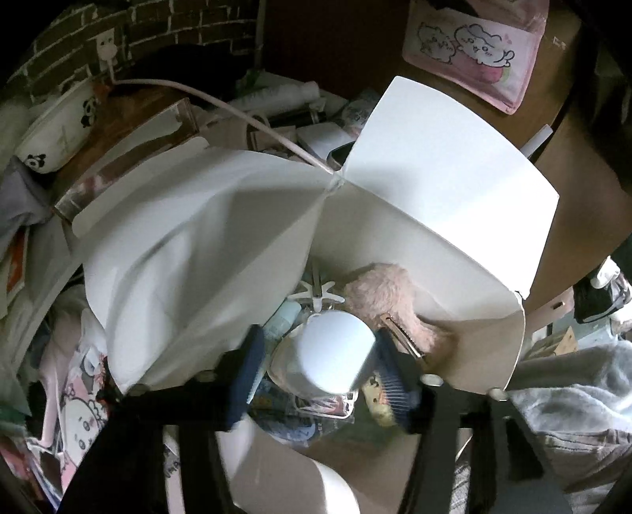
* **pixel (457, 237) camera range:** 12 centimeters.
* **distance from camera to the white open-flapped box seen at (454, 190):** 11 centimeters.
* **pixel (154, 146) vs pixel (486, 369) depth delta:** 6 centimeters.
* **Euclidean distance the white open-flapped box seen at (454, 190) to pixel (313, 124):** 28 centimeters.
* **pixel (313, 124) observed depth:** 31 centimeters.
